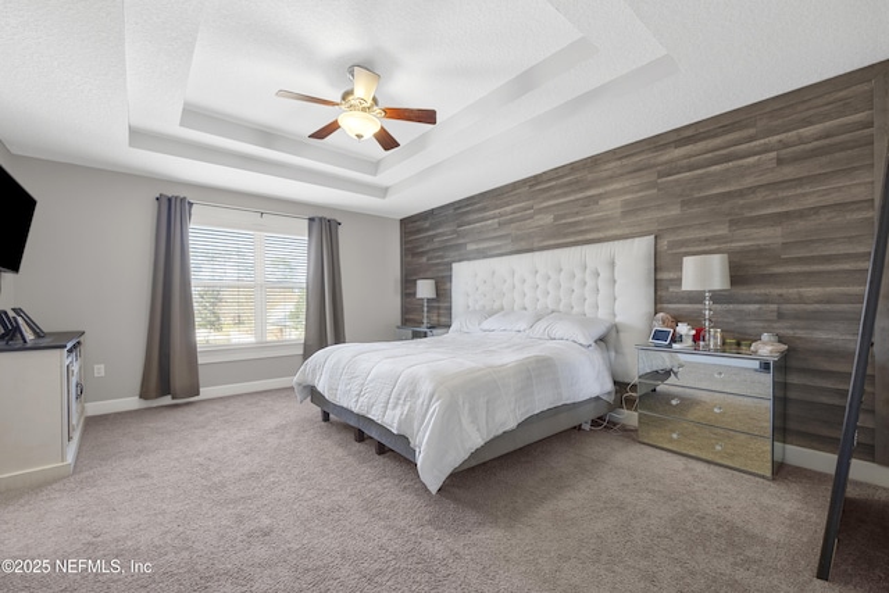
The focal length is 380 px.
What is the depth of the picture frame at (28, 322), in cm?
286.9
